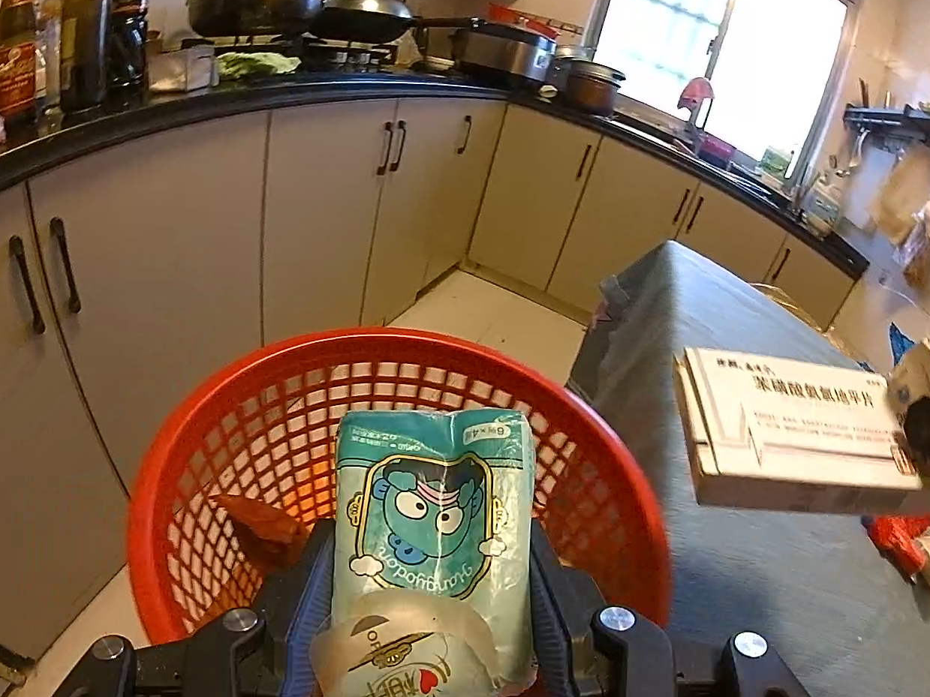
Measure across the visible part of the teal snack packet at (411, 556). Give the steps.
Physical span ≈ 4.5 cm
Opposite edges: (334, 556), (528, 558)
Span in the image = √((528 - 334)² + (558 - 556)²) = 194 px
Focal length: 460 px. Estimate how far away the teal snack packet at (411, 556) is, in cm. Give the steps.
Depth = focal length · physical span / span in the image = 460 · 4.5 / 194 = 10.7 cm
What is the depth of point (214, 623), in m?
0.074
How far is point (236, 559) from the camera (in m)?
0.195
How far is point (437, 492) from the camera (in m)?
0.115
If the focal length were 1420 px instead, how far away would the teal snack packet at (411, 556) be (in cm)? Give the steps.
Depth = focal length · physical span / span in the image = 1420 · 4.5 / 194 = 32.9 cm
